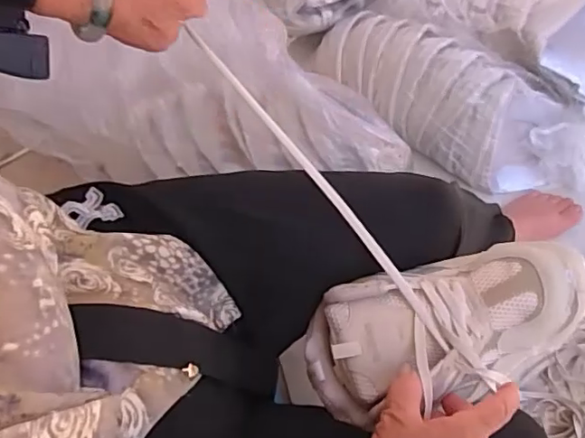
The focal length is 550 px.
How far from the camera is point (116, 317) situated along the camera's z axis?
1.000 ft

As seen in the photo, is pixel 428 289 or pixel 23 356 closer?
pixel 23 356

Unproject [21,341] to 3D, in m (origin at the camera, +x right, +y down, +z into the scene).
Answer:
(-0.097, 0.045, 0.212)

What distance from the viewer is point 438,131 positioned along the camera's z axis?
81.5 cm

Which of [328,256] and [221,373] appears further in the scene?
[328,256]

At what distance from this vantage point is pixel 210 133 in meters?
0.828

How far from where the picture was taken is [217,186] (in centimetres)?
45.4

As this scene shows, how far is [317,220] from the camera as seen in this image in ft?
1.388

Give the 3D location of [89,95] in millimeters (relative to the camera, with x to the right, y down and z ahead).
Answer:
(-296, -182, 882)

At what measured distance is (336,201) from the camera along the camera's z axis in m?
0.439

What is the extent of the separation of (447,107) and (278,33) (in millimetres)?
257

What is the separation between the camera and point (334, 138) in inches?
29.15

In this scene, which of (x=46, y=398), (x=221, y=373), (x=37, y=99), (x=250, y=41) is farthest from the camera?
(x=37, y=99)

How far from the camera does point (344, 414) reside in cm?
41.8

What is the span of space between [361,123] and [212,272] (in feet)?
1.357

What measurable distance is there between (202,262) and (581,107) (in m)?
0.662

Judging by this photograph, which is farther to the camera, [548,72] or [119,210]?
[548,72]

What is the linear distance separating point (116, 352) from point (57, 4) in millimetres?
257

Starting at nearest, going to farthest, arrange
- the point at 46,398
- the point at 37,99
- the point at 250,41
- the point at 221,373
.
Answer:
1. the point at 46,398
2. the point at 221,373
3. the point at 250,41
4. the point at 37,99

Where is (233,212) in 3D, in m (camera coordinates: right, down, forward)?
(-0.042, -0.004, 0.422)

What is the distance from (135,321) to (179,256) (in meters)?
0.086

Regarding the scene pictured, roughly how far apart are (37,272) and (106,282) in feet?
0.319

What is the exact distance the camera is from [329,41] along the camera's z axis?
90.0 cm
